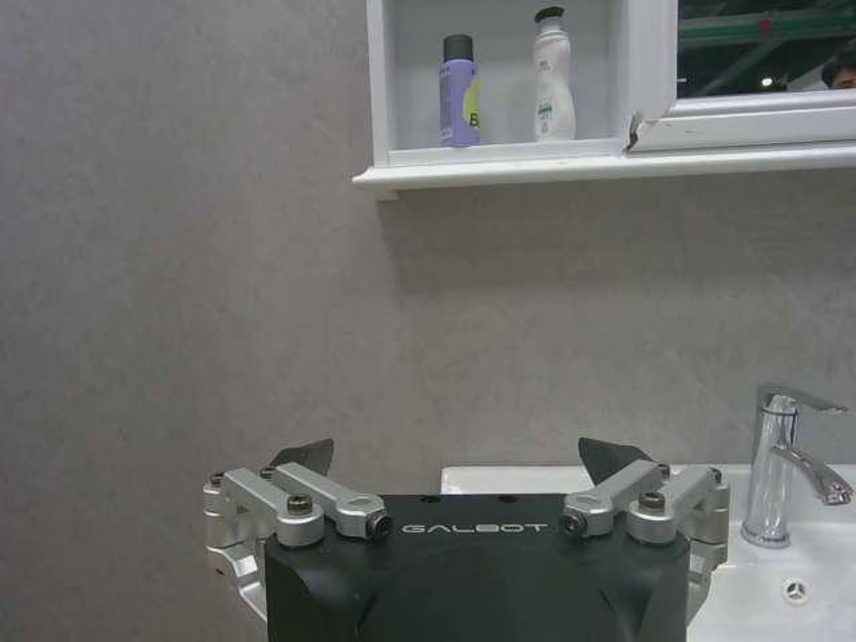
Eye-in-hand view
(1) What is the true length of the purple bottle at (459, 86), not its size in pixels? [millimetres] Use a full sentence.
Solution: A ruler laid along the purple bottle at (459, 86) would read about 120 mm.
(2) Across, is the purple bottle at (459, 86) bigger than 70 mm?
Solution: no
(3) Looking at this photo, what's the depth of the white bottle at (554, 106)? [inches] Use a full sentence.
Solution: The distance between the lens and the white bottle at (554, 106) is 22.3 in.
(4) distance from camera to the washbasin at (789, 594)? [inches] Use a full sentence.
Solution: The distance from the camera to the washbasin at (789, 594) is 22.0 in.
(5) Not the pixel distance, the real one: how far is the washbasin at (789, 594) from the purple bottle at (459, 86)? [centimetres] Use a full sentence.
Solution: The vector from the washbasin at (789, 594) to the purple bottle at (459, 86) has a length of 65.8 cm.
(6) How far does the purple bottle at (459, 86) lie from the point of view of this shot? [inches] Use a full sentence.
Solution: Relative to the camera, the purple bottle at (459, 86) sits at a depth of 22.4 in.
